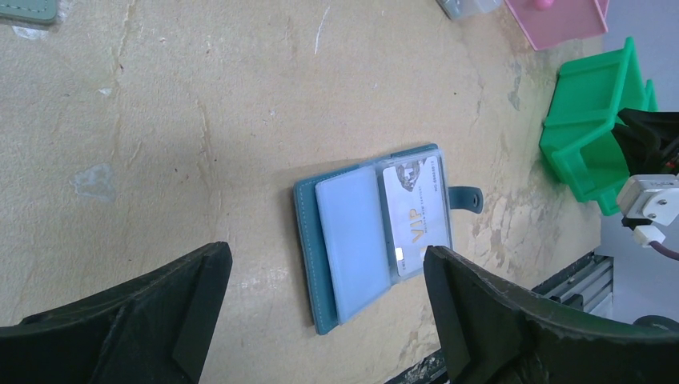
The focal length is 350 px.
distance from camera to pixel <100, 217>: 16 cm
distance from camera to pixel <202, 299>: 12 cm
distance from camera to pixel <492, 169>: 38 cm
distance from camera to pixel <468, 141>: 35 cm
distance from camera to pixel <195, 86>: 18 cm
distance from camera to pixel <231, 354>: 20 cm
